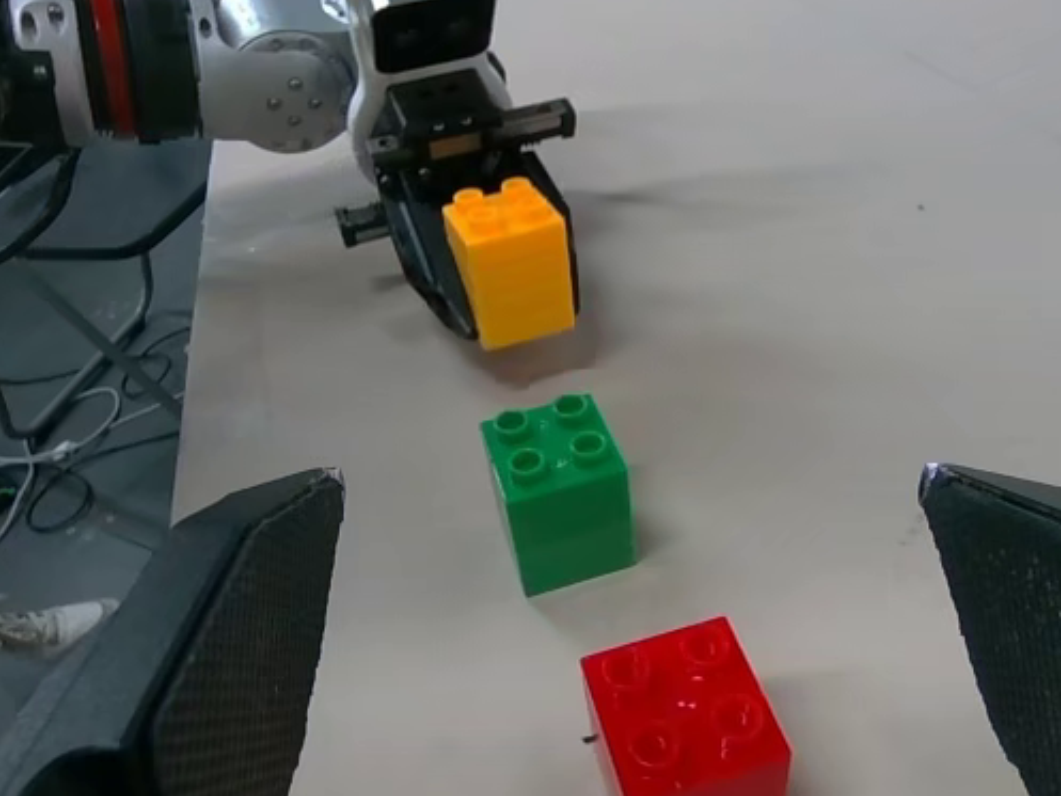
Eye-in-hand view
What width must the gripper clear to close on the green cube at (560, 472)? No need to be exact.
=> 30 millimetres
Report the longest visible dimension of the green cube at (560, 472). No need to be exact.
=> 45 millimetres
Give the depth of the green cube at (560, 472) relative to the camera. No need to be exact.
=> 200 millimetres
